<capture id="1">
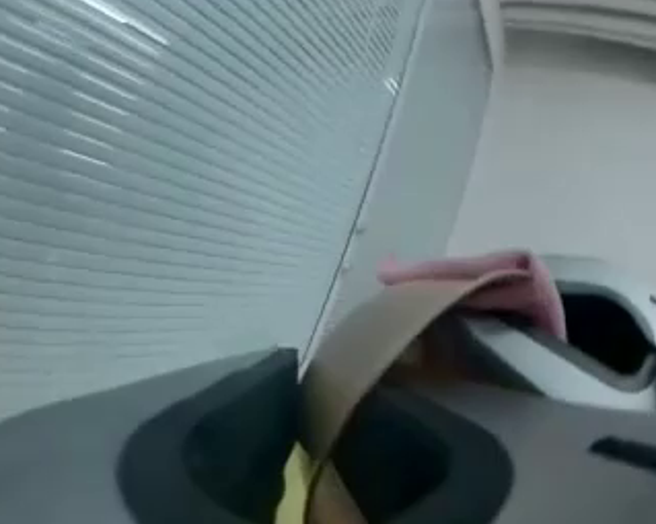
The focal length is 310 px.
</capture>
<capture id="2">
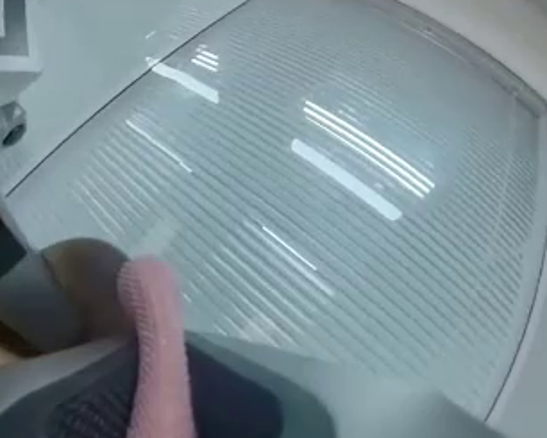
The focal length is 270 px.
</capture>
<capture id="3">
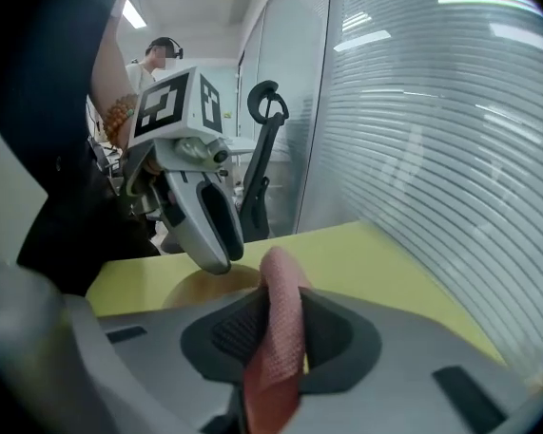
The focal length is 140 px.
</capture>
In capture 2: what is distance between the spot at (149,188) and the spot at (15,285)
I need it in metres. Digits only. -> 0.447
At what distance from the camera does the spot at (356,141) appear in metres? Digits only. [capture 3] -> 0.337
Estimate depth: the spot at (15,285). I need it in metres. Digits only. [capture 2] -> 0.066
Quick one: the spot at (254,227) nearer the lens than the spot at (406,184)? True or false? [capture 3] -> false
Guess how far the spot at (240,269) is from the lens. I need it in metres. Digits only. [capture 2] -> 0.458
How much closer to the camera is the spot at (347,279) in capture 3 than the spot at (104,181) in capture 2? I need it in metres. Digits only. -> 0.268
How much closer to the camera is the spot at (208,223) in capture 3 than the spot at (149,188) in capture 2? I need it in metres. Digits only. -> 0.355
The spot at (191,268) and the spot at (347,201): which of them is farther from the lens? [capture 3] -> spot at (347,201)
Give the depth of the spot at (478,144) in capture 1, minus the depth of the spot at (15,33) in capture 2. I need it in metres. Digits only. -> 1.464
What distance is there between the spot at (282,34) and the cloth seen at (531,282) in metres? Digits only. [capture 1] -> 0.483
